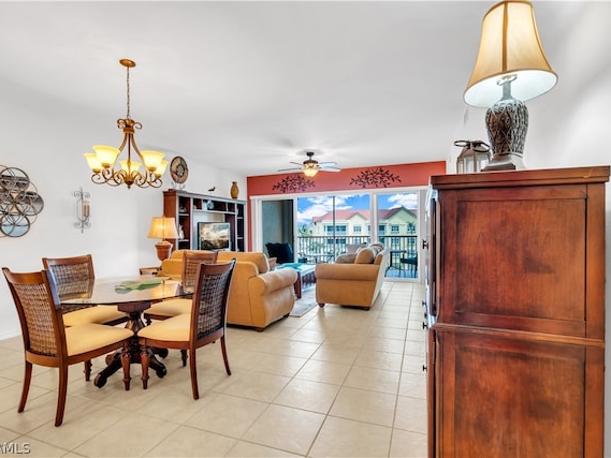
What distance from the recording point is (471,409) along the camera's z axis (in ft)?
3.83

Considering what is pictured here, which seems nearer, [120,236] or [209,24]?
[209,24]

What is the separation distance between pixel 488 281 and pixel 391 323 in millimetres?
2948

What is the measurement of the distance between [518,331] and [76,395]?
272cm

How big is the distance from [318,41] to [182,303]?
2500mm

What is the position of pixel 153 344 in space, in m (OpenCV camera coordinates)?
(-1.09, 0.82, 2.25)

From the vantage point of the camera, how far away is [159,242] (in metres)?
4.83

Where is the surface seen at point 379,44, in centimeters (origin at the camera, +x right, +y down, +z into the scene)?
(54, -135, 235)

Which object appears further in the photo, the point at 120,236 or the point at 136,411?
the point at 120,236

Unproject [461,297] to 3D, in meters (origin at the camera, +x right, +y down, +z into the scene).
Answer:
(0.56, 0.25, 1.17)

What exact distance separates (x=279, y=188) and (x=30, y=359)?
623cm

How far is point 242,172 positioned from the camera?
7.53 m

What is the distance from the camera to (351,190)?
7.21m

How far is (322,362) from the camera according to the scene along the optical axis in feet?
9.17

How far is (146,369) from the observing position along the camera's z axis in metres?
2.32

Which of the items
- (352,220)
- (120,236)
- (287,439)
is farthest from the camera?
(352,220)

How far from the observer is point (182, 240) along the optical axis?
18.6 ft

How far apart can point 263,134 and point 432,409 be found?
4031 millimetres

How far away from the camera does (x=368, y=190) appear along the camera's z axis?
7089 millimetres

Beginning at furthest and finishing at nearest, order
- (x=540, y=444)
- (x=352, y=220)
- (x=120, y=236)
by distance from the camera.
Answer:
(x=352, y=220)
(x=120, y=236)
(x=540, y=444)

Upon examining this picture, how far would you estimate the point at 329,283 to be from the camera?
4.56 m

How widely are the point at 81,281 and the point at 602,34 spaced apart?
383 centimetres

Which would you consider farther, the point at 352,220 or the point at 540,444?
the point at 352,220
